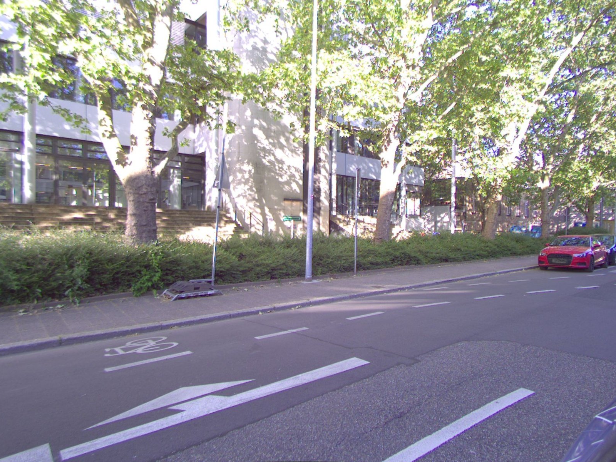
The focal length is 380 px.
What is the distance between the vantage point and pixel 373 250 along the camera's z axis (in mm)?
13373

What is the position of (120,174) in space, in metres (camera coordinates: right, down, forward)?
(-4.19, -1.23, 8.46)

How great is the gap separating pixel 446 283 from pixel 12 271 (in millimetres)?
10320

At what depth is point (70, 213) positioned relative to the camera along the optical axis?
1394 centimetres

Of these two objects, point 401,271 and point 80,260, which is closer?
point 80,260

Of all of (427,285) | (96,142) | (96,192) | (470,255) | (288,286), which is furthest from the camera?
(96,192)

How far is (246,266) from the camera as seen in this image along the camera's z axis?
31.8 ft

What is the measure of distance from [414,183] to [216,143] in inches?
914

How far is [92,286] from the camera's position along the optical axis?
7335 millimetres

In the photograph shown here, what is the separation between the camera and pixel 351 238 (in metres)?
14.3

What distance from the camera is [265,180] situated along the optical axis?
19.5 meters

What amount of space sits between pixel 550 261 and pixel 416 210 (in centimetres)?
2178

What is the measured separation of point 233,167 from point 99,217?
6792mm

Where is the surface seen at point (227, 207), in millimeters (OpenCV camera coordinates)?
(-4052, -1137, 19188)

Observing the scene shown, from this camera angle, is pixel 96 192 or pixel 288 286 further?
pixel 96 192

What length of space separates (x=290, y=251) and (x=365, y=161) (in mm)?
22006

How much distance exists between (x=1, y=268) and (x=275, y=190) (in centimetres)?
1418

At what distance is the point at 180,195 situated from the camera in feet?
73.9

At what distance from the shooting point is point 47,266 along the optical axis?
6.85 metres

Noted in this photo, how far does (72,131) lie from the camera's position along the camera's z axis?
17944 millimetres

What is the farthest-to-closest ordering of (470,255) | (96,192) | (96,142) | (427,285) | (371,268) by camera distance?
(96,192)
(96,142)
(470,255)
(371,268)
(427,285)

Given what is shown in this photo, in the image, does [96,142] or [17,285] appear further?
[96,142]

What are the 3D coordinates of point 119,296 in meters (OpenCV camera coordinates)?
(-3.71, 1.24, 7.49)
